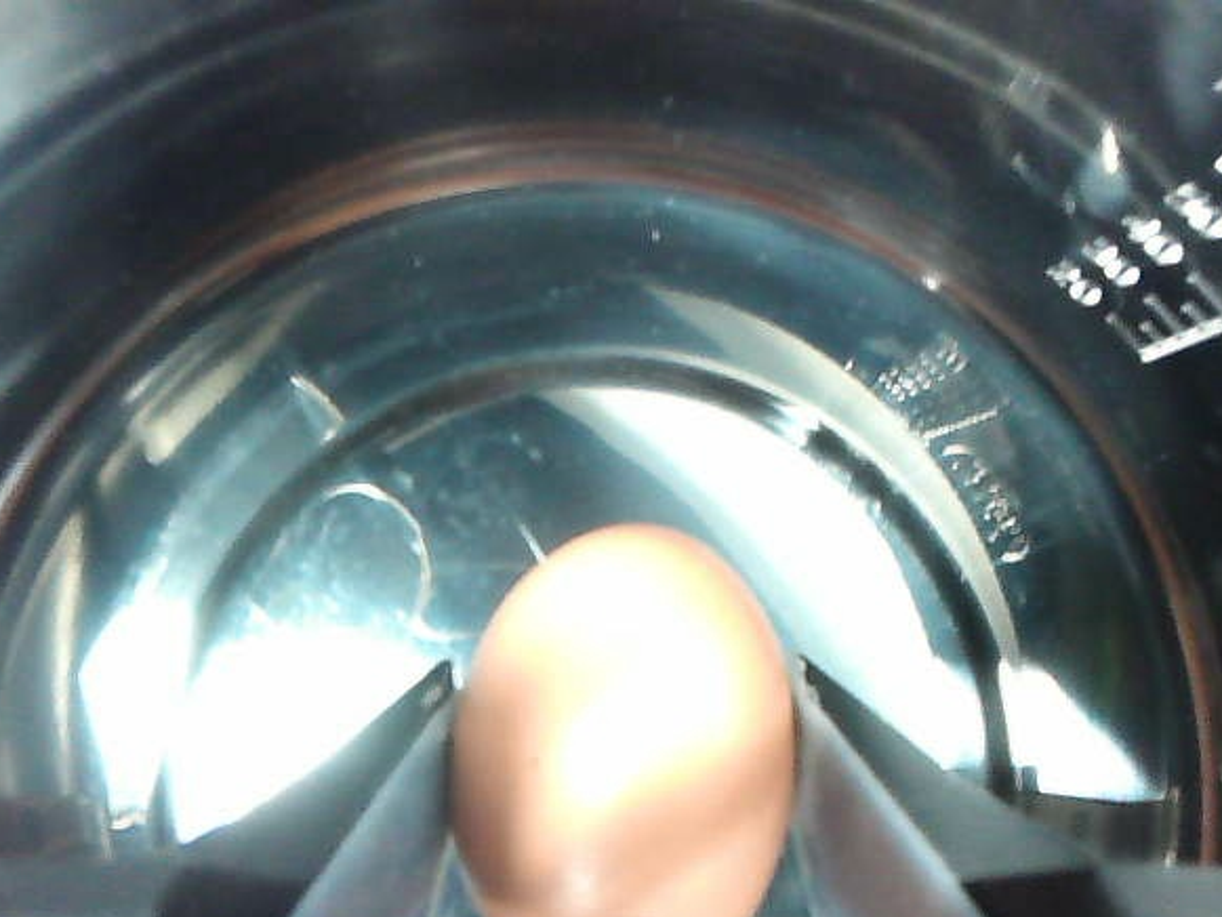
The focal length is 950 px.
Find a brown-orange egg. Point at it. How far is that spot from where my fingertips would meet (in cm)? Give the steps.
Where the fingertips would meet: at (621, 684), depth ≈ 13.4 cm
Brown-orange egg: at (625, 718), depth ≈ 10.9 cm
Ahead = object depth - fingertip depth = 10.9 - 13.4 = -2.5 cm
Right of the fingertips ≈ 0.0 cm
Down from the fingertips ≈ -0.1 cm
Distance = √(ahead² + right² + down²) = √((-2.5)² + 0.0² + (-0.1)²) = 2.5 cm
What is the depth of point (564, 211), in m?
0.150
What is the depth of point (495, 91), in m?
0.126
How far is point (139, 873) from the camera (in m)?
0.076
